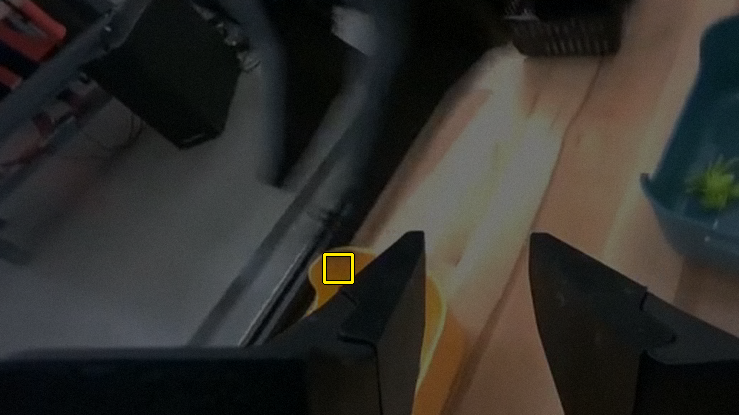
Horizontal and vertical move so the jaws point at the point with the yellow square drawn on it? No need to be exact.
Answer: 0.07 m left, then 0.10 m down
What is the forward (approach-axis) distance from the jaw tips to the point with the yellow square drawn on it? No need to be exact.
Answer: 0.16 m
